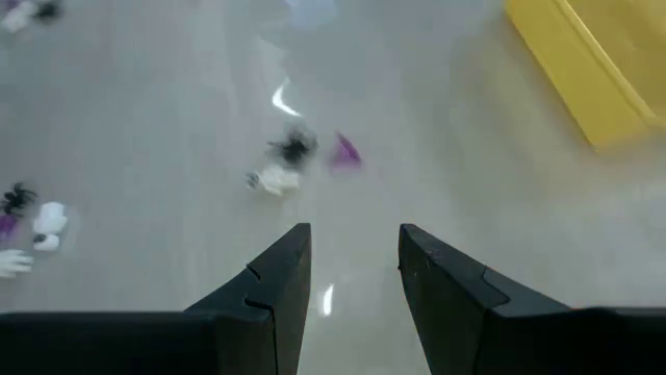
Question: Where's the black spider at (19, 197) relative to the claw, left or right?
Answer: left

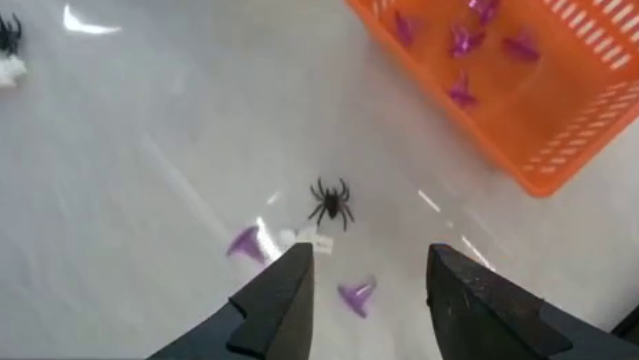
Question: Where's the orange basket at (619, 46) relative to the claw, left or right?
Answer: right

